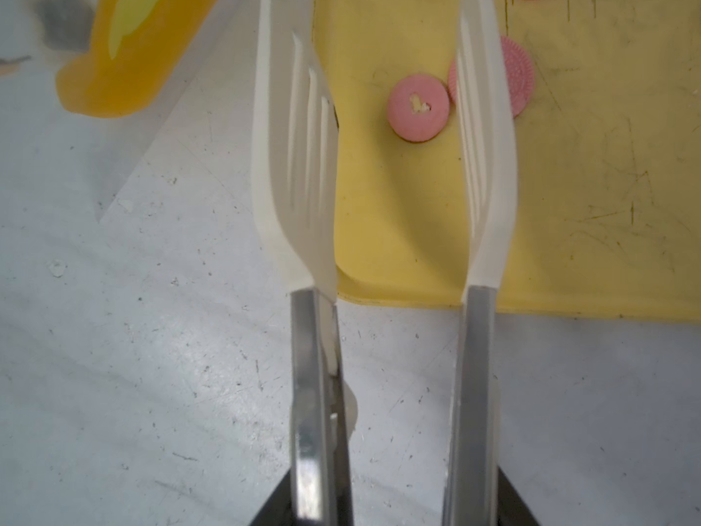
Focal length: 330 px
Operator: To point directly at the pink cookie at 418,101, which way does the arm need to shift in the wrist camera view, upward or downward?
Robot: up
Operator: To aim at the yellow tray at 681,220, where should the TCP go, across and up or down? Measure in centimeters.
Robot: 14.1 cm to the right, 4.0 cm up
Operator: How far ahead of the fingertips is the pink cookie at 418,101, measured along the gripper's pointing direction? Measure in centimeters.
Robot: 12.3 cm
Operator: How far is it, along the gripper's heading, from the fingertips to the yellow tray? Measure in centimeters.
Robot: 9.7 cm
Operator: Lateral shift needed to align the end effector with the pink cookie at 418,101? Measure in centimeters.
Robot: 1.0 cm to the right
